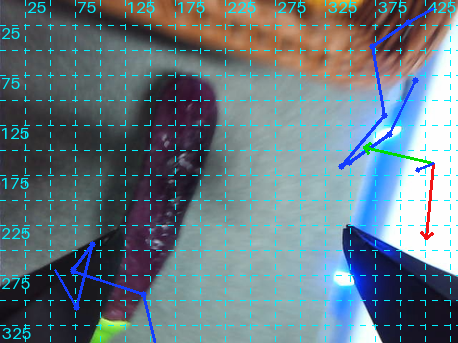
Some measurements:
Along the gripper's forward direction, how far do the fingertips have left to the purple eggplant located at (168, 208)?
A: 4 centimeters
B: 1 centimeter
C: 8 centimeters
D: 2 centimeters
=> A
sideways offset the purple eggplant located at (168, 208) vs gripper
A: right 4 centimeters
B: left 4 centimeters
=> B
